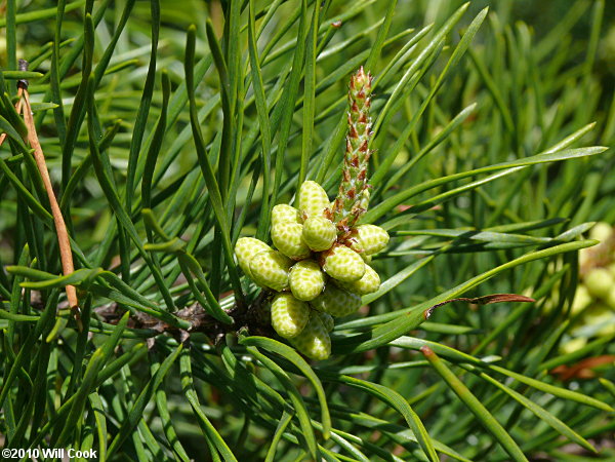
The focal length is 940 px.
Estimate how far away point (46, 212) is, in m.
0.171
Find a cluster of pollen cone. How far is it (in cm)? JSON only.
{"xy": [321, 245], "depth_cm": 17.2}
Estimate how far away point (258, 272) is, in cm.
17.5
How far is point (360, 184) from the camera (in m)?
0.171
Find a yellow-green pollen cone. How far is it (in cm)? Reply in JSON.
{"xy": [336, 302], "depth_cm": 18.0}
